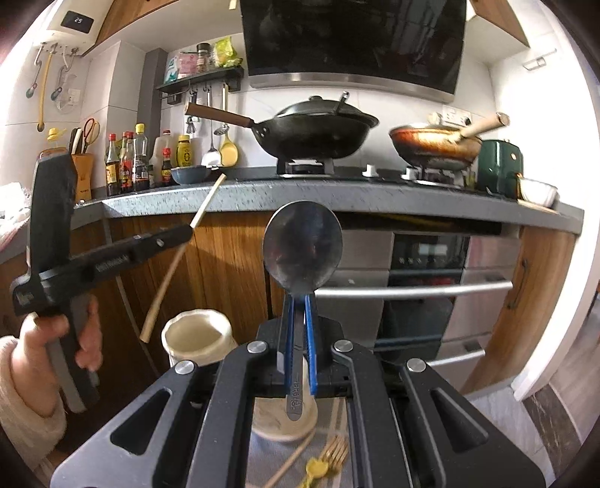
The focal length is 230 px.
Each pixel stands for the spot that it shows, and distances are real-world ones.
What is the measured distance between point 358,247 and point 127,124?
1.09 meters

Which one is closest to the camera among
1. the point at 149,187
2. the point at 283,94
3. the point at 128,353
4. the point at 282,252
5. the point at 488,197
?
the point at 282,252

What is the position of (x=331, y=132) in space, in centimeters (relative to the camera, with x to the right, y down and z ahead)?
(8.4, -27.9, 51.5)

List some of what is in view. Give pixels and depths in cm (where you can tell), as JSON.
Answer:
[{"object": "steel spoon", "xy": [302, 248], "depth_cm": 12.4}, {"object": "striped cloth", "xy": [330, 413], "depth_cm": 26.6}, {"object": "gold fork", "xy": [336, 451]}]

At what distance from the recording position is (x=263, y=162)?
92.4 centimetres

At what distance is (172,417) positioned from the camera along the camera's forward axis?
1.68 inches

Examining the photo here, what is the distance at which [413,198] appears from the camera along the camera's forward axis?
0.35 meters

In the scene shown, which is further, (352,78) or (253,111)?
(253,111)

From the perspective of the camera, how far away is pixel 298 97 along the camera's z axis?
32.57 inches

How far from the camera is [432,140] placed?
500 millimetres

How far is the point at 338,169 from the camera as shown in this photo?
0.86m

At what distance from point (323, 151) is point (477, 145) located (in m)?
0.47

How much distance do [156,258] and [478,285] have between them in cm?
72.6

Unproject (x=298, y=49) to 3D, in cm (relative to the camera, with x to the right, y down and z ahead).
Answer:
(0.5, -74.3, 64.0)

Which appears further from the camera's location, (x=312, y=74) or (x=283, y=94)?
(x=283, y=94)

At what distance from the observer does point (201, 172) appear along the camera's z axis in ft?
2.29

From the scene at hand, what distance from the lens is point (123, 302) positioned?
51.3cm

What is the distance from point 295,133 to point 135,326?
0.71 meters
